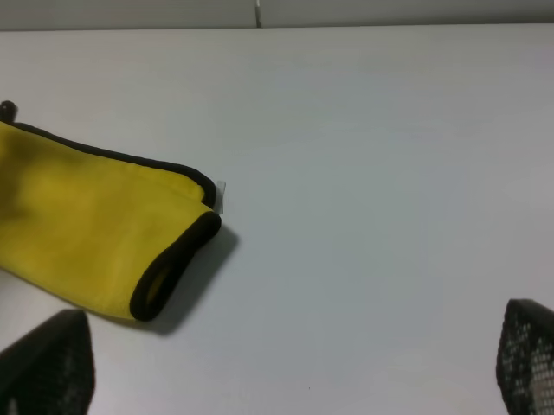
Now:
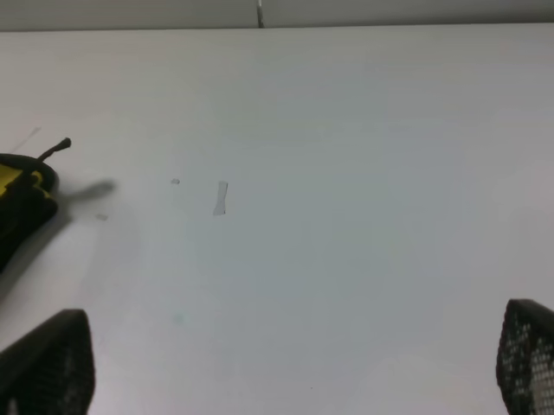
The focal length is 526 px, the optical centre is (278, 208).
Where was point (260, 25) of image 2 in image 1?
[258, 25]
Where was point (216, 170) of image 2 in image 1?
[215, 170]
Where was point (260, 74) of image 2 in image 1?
[258, 74]
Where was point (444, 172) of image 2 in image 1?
[442, 172]
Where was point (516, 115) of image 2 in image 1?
[514, 114]
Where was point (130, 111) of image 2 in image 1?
[127, 111]
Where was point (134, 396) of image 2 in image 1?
[133, 398]
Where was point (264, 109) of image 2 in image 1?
[262, 109]
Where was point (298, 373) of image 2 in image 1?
[297, 374]
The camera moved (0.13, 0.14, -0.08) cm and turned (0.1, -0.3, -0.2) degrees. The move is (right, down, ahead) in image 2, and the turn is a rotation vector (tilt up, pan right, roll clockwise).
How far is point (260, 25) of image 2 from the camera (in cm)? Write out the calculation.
Match in image 1: (258, 25)
Lens distortion: small
Without the rotation = (258, 25) rotated by (-0.1, 0.3, 0.2) degrees = (261, 26)
Parallax in x = 261 - 260 = 1 px, too small to triangulate
Estimated depth ≈ 68.8 cm
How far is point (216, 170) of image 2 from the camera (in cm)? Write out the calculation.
Match in image 1: (215, 170)
Lens distortion: small
Without the rotation = (215, 170) rotated by (-0.1, 0.3, 0.2) degrees = (218, 171)
Parallax in x = 218 - 216 = 2 px, too small to triangulate
Estimated depth ≈ 52.6 cm
